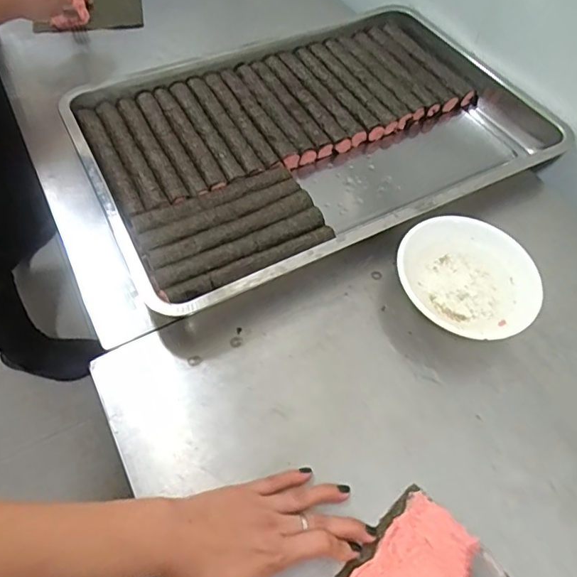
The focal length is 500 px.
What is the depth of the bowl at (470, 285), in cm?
53.9
